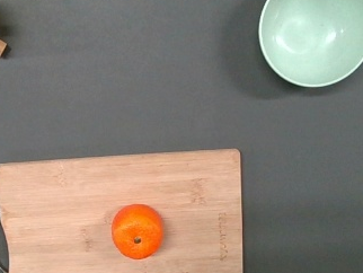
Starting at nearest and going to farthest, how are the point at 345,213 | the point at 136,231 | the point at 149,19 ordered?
the point at 136,231 < the point at 149,19 < the point at 345,213

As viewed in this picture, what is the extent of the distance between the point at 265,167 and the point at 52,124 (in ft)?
0.96

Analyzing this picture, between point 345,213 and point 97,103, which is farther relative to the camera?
point 345,213

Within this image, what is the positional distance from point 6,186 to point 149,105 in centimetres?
22.3

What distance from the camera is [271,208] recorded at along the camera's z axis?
0.61 meters

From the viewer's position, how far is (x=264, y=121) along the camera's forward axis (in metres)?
0.60

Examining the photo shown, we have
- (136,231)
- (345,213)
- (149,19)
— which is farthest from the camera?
(345,213)

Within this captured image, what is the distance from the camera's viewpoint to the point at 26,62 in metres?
0.57

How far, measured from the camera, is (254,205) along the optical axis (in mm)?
610

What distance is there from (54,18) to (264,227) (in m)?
0.40

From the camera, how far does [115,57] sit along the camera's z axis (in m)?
0.57

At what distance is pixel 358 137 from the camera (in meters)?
0.61

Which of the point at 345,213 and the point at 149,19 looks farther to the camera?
the point at 345,213

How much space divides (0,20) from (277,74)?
368 mm

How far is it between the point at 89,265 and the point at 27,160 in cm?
17.0

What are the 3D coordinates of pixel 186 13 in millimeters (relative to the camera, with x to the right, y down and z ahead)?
(5, -157, 576)

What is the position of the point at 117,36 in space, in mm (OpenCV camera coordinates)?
(-84, -129, 572)

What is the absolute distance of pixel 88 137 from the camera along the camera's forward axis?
58.3 cm

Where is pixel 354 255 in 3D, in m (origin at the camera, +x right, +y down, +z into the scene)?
(0.241, 0.167, 0.628)

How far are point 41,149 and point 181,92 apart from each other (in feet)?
0.67

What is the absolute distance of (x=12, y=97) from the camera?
1.866 ft

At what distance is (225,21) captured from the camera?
0.58m
